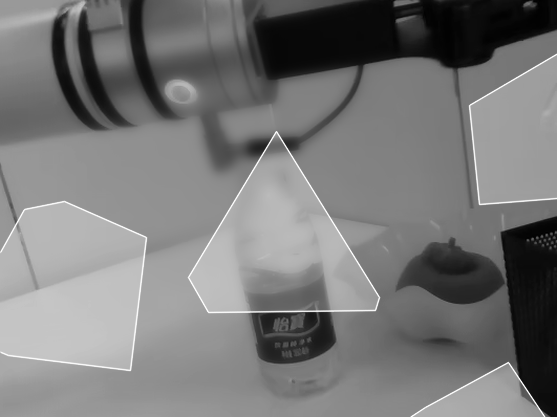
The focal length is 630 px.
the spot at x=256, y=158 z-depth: 41.3 cm
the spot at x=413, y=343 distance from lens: 49.4 cm
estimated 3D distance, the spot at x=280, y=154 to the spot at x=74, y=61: 14.0 cm
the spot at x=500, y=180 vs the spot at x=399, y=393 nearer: the spot at x=399, y=393
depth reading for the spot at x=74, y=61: 33.9 cm
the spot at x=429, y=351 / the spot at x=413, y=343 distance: 2.0 cm
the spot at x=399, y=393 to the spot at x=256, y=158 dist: 18.6 cm
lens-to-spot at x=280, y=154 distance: 42.0 cm
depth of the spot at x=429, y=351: 47.6 cm
